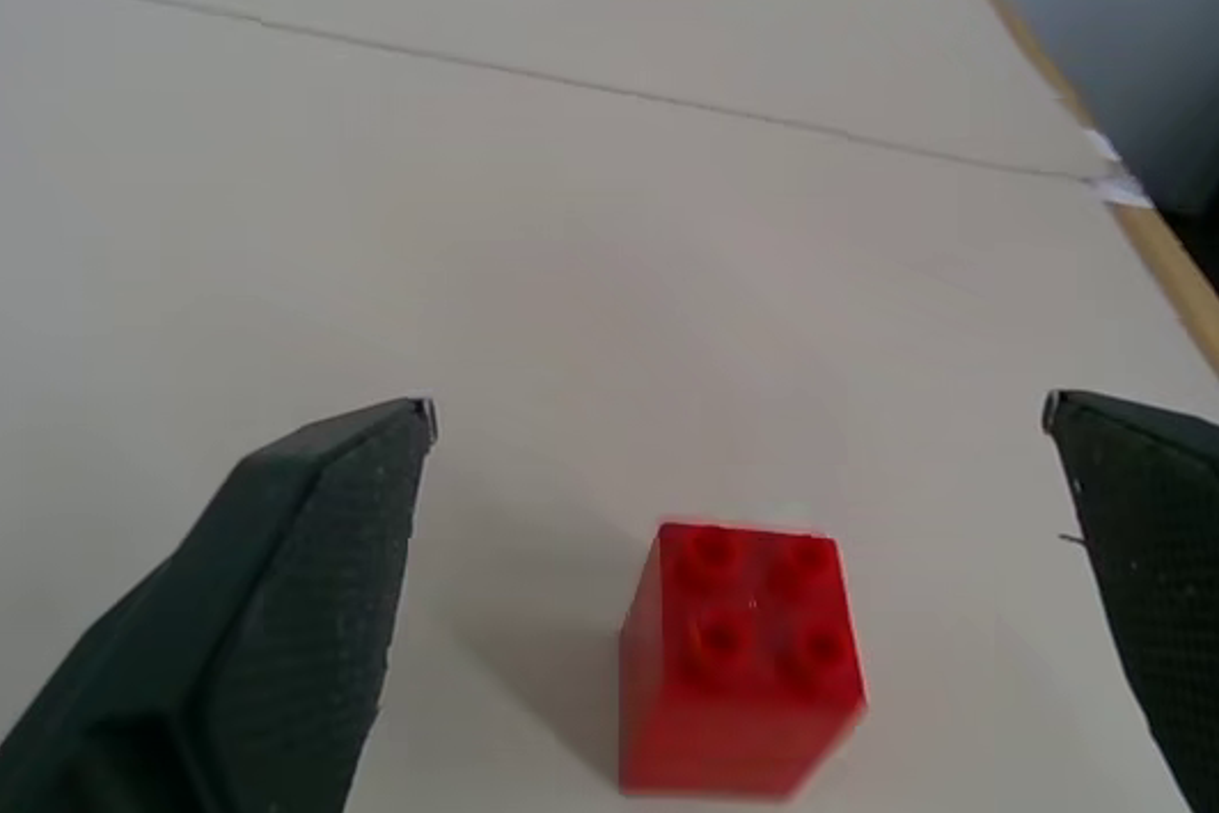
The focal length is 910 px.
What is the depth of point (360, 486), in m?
0.08
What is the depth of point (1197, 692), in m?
0.07
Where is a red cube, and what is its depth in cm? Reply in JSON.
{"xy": [738, 653], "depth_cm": 12.5}
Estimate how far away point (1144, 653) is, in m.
0.08
